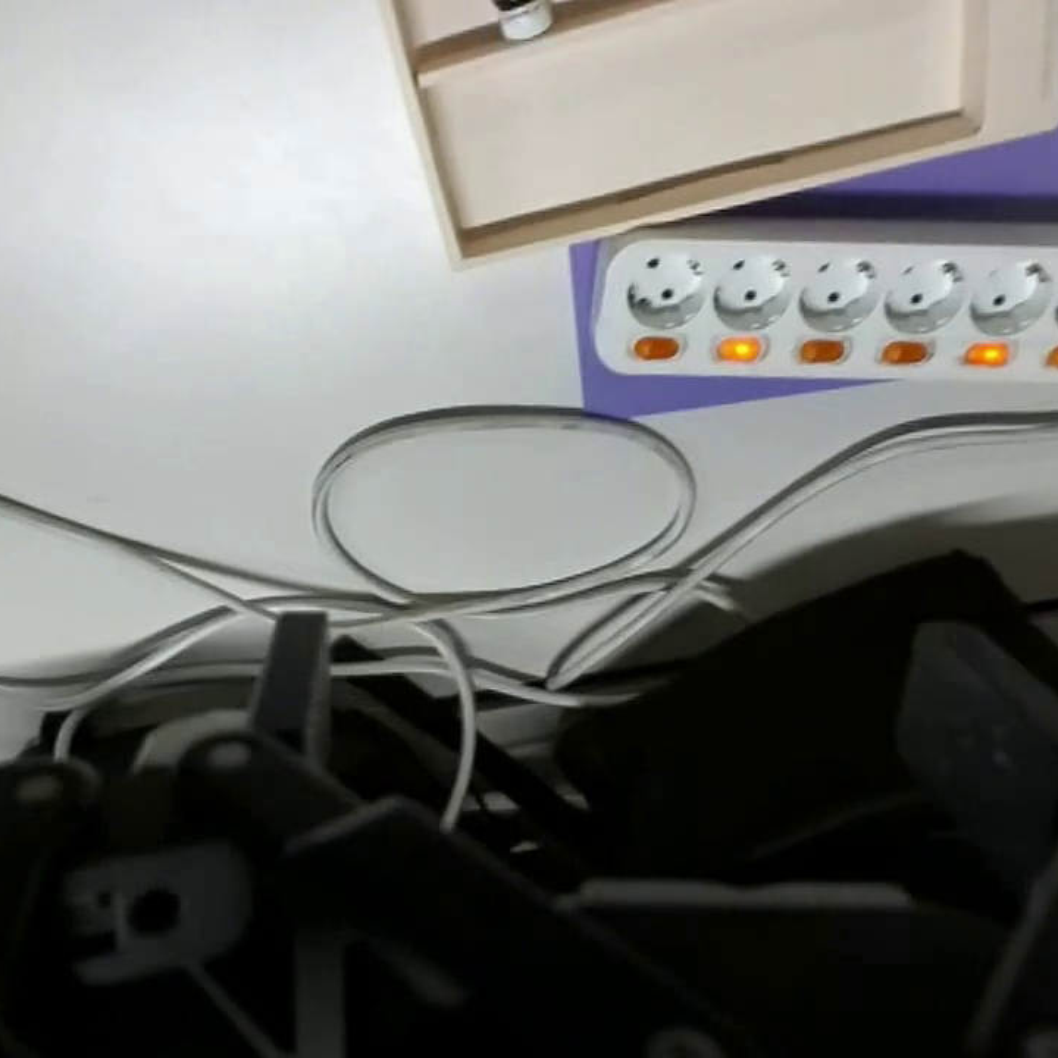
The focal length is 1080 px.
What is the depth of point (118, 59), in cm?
49.7
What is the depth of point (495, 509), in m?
0.645
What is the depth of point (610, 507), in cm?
64.4
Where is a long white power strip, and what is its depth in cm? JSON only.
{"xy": [739, 299], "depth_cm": 54.1}
